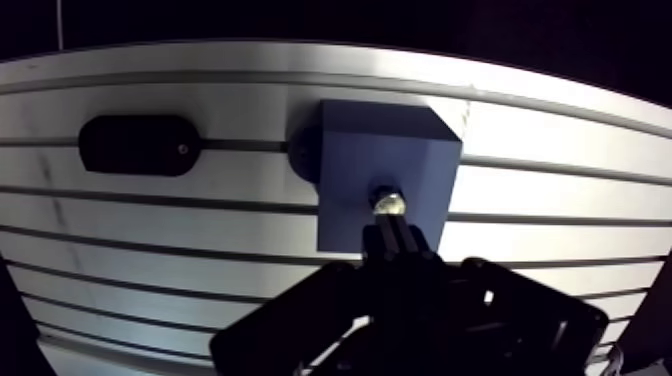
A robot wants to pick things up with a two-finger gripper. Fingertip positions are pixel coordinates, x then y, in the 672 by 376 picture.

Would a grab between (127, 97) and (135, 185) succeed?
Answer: Yes

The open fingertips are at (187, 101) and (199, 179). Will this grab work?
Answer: No

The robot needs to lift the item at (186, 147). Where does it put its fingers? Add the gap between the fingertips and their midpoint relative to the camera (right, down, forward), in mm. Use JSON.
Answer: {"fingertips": [[134, 102], [143, 182]], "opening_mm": 65, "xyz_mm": [-138, -36, 264]}

